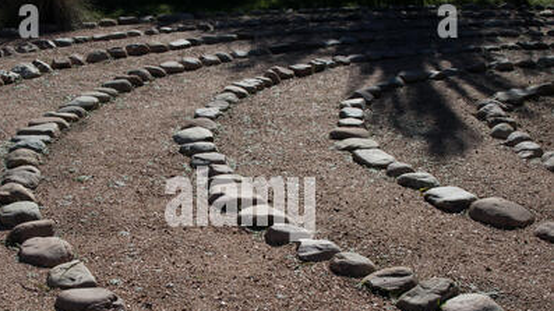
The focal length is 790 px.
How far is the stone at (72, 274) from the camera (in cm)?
401.6
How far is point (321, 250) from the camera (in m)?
4.379
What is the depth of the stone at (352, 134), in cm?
644.5
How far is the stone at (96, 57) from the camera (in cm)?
861.7
